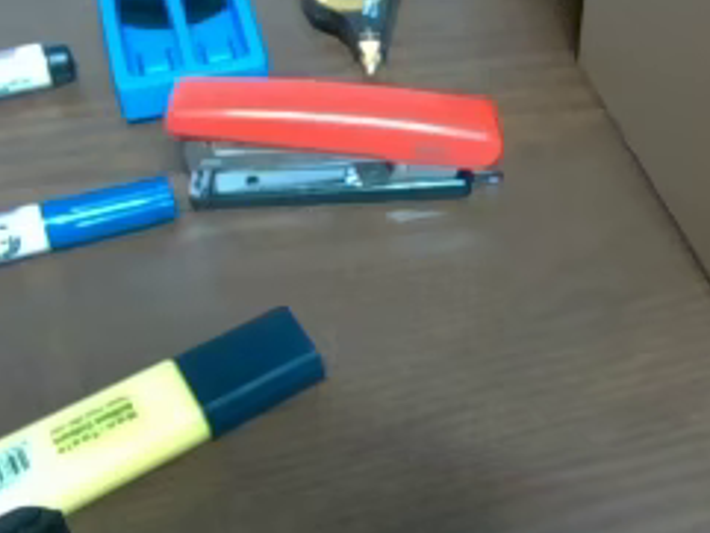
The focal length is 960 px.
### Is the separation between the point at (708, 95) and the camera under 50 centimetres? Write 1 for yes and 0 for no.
1

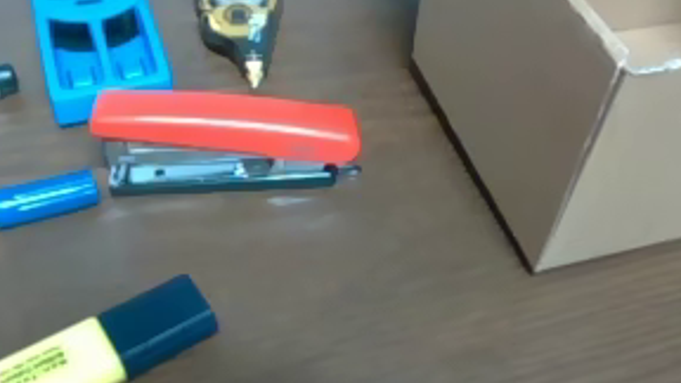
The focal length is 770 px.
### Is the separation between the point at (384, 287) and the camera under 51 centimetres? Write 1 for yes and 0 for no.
1

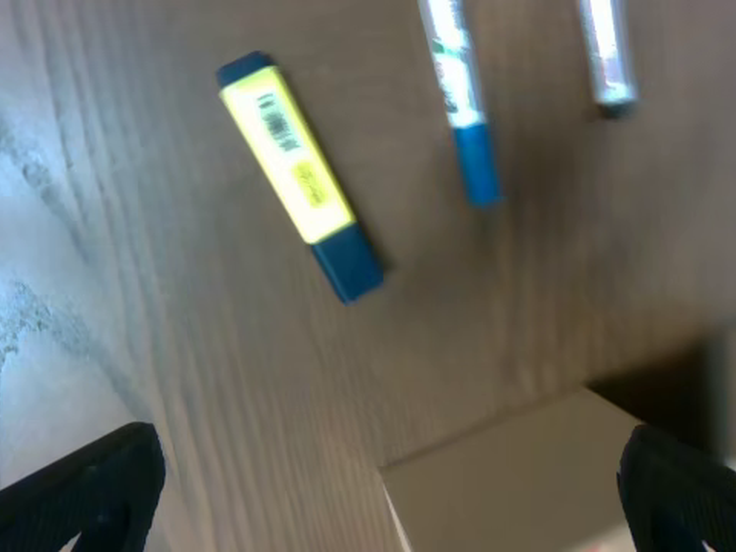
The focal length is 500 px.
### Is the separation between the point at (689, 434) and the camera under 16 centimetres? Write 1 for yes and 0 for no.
0

